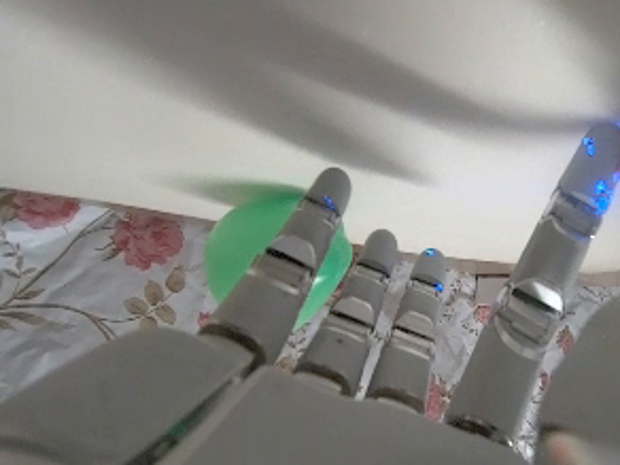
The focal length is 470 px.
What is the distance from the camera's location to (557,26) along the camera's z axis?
9.1 centimetres

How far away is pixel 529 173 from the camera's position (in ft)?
0.573

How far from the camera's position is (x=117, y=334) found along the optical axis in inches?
20.14

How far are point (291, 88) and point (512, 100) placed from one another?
6.1 centimetres

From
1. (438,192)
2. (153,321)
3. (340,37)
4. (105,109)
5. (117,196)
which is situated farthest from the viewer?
(153,321)

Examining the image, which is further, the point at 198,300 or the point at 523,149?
the point at 198,300

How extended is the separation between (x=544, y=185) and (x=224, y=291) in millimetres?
165

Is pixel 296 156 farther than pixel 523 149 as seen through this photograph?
Yes

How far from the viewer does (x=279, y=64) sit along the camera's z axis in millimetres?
131

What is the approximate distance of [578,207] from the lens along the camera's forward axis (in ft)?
0.349

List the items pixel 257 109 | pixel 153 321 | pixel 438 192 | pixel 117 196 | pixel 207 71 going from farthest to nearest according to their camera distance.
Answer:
1. pixel 153 321
2. pixel 117 196
3. pixel 438 192
4. pixel 257 109
5. pixel 207 71

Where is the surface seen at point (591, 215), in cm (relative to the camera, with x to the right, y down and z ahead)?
(6.9, -0.5, 10.6)

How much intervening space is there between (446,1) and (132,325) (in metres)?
0.484

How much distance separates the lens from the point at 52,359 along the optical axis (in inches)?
19.47

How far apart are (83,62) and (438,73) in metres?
0.096

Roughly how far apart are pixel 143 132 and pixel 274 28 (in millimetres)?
104

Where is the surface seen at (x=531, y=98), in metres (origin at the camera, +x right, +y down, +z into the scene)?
(0.059, -0.033, 0.120)

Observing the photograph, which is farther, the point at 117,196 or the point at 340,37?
the point at 117,196

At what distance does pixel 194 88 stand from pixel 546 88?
0.327 ft

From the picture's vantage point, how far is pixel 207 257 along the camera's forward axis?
273 mm

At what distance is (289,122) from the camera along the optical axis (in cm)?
16.7

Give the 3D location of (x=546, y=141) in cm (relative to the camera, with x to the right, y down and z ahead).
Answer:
(7.6, -2.8, 14.3)

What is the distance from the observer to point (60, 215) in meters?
0.517
